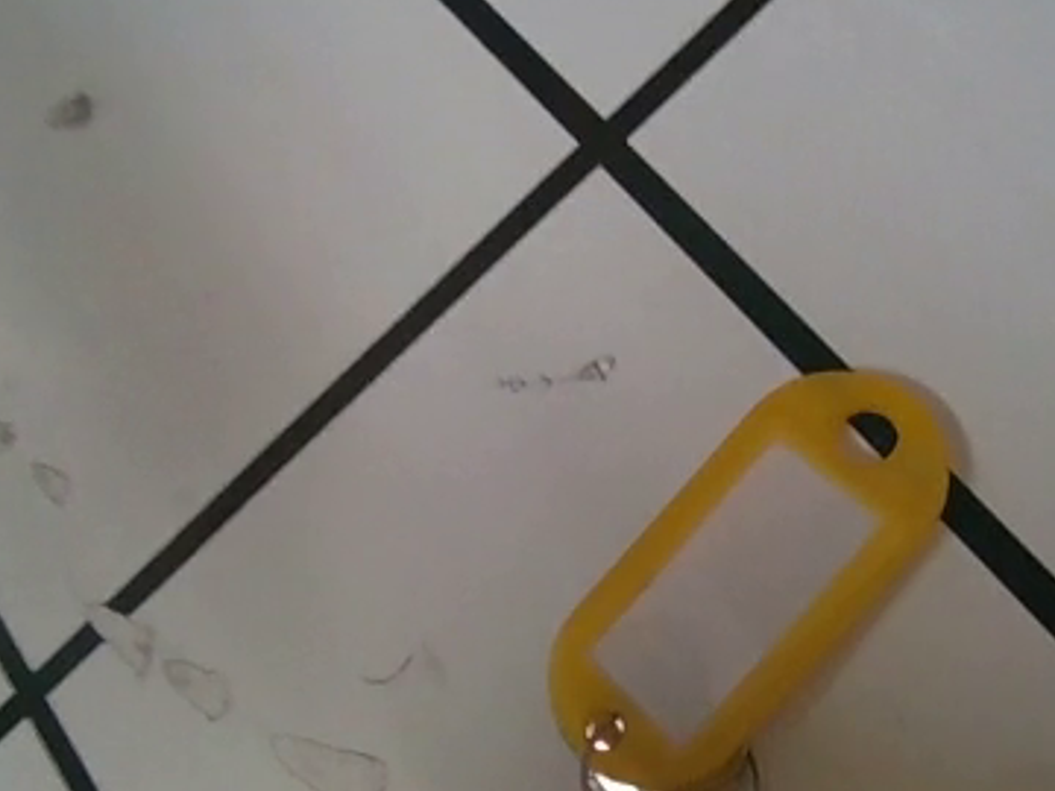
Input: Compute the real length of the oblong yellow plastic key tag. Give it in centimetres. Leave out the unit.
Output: 4.7
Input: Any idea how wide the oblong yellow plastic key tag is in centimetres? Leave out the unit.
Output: 2.2
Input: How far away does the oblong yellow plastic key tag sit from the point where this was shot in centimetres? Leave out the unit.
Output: 12.0
